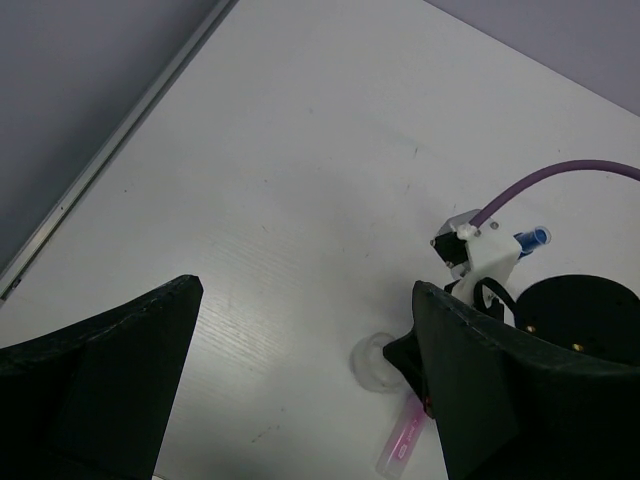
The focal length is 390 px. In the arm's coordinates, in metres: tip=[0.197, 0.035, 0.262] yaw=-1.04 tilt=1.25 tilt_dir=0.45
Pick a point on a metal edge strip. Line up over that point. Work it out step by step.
Metal edge strip: at (14, 272)
Where the gripper would land: (254, 350)
Gap right in the image ≈ -0.227 m
Gap up in the image ≈ 0.065 m
Image right, in the arm's axes = (cos(yaw), sin(yaw)) = (cos(-1.04), sin(-1.04)) = (0.506, -0.862)
Image up, in the arm's axes = (-sin(yaw), cos(yaw)) = (0.862, 0.506)
Move = gap right × image right + gap up × image up = -0.227 × (0.506, -0.862) + 0.065 × (0.862, 0.506) = (-0.059, 0.229) m
New position = tip + move = (0.197, 0.035) + (-0.059, 0.229) = (0.138, 0.264) m
Distance to move = √((-0.059)² + 0.229²) = 0.236 m
Lined up already (within 0.02 m)? 0.236 ≥ 0.02, so no
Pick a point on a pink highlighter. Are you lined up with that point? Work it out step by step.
Pink highlighter: at (412, 420)
Where the gripper would land: (254, 350)
Gap right in the image ≈ 0.158 m
Gap up in the image ≈ -0.064 m
Image right, in the arm's axes = (cos(yaw), sin(yaw)) = (cos(-1.04), sin(-1.04)) = (0.506, -0.862)
Image up, in the arm's axes = (-sin(yaw), cos(yaw)) = (0.862, 0.506)
Move = gap right × image right + gap up × image up = 0.158 × (0.506, -0.862) + (-0.064) × (0.862, 0.506) = (0.025, -0.169) m
New position = tip + move = (0.197, 0.035) + (0.025, -0.169) = (0.222, -0.134) m
Distance to move = √(0.025² + (-0.169)²) = 0.171 m
Lined up (within 0.02 m)? 0.171 ≥ 0.02, so no
